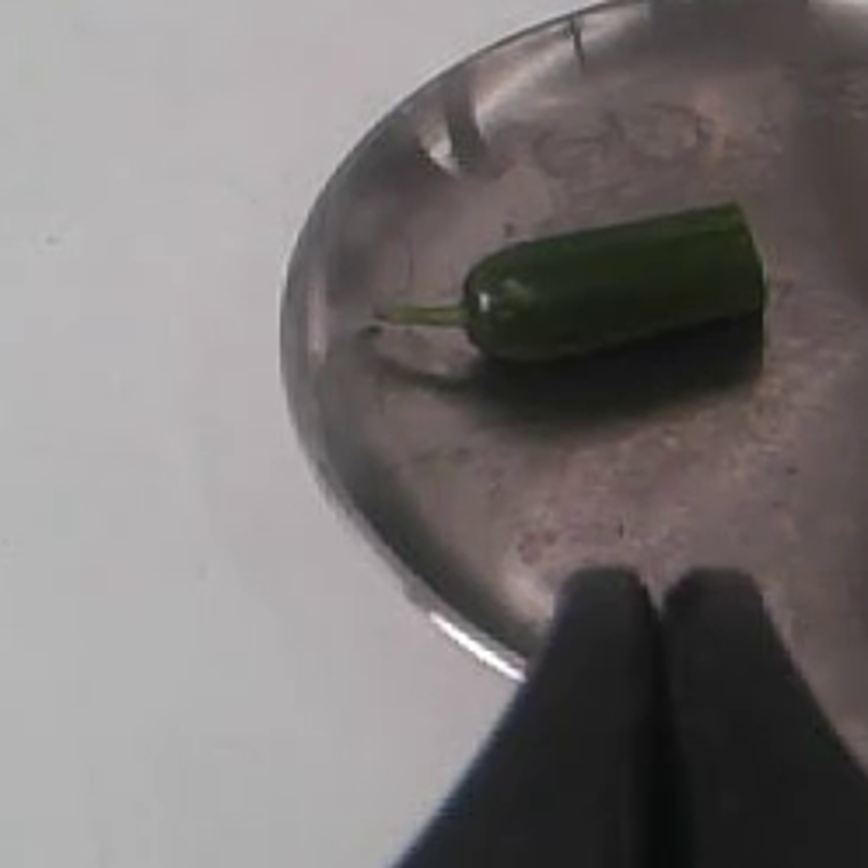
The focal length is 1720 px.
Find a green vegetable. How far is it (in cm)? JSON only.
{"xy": [565, 295], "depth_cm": 35.3}
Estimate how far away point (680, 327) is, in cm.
36.7
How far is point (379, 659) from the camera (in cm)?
30.5
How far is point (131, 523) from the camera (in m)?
0.33
